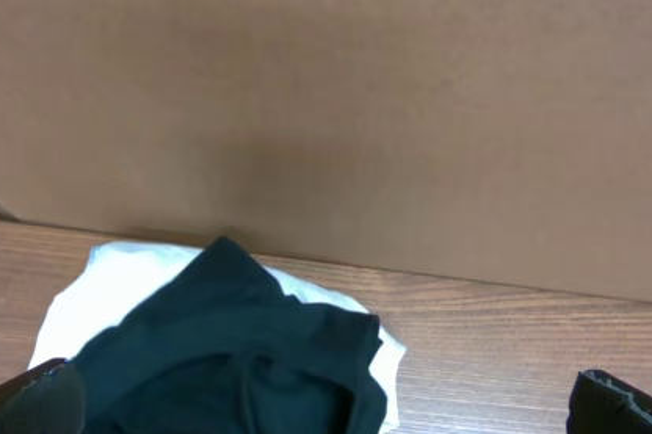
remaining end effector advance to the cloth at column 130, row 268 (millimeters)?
Around 274 millimeters

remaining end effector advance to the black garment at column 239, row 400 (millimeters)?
Around 170 millimeters

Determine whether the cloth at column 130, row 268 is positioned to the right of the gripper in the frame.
No

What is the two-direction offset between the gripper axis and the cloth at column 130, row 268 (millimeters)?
159 millimeters left, 151 millimeters down

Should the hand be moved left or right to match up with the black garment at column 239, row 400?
Left

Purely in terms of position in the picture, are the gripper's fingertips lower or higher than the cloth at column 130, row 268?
Lower

